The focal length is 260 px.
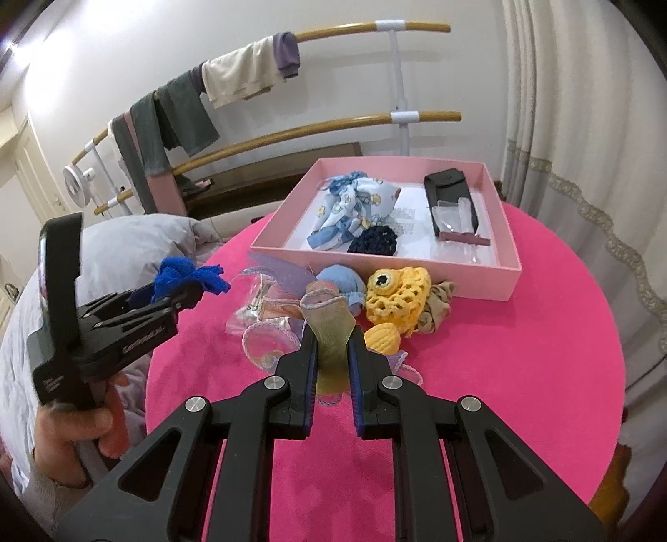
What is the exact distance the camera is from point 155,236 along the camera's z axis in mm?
526

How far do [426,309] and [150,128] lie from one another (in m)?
1.48

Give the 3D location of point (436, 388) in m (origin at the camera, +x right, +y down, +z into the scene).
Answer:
(0.088, 0.097, 0.184)

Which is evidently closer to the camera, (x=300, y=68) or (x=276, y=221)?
(x=276, y=221)

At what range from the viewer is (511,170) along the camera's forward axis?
1.21m

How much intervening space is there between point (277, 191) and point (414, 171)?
3.490 ft

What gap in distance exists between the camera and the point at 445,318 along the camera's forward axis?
0.742ft

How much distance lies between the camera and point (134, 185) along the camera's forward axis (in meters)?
1.15

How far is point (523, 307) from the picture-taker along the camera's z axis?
0.21 meters

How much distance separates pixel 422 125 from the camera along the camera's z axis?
1.30 metres

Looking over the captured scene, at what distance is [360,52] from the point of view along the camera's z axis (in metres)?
0.99

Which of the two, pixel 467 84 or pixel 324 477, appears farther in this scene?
pixel 467 84

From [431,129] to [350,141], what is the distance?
0.51 meters

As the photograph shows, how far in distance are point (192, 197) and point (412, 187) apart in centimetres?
137.3

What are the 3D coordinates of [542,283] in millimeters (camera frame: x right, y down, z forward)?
(243, 15, 220)

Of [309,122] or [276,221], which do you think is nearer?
[276,221]

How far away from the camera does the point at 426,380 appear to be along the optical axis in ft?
0.62

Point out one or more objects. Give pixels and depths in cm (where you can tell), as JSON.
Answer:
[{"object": "patterned pouch", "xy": [354, 209], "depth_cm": 31.5}, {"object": "pink box", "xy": [492, 284], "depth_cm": 21.0}, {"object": "black case", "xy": [452, 197]}]
